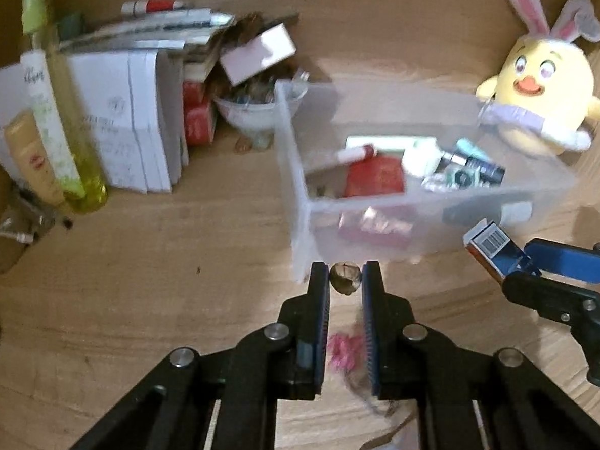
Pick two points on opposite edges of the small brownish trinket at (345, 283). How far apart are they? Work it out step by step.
Real span ~ 1.5 cm
Edges: (345, 262), (345, 295)
Span in the image = 295 - 262 = 33 px
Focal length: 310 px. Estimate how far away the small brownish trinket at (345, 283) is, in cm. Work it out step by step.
Distance from the camera = focal length * real span / span in the image = 310 * 1.5 / 33 = 14.1 cm
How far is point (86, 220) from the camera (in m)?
0.210
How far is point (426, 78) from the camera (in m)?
0.422
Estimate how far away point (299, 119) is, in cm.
29.9
